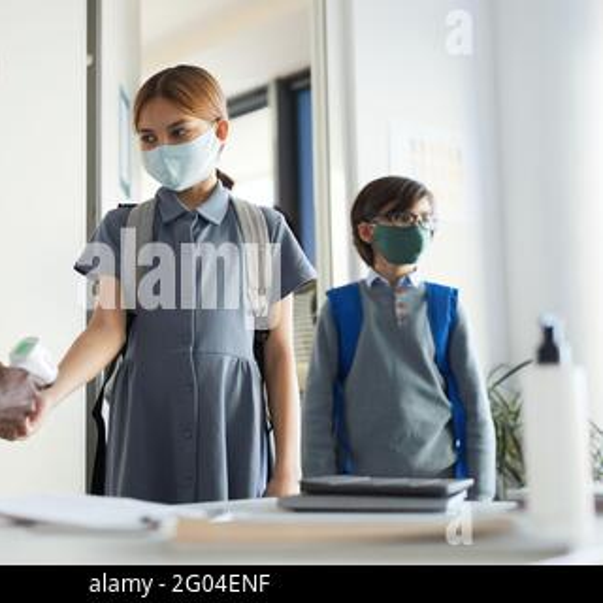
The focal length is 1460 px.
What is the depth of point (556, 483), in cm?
142.8
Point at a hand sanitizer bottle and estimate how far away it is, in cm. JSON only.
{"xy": [558, 443], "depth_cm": 142.7}
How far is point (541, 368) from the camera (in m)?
1.426
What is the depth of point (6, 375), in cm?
182.0
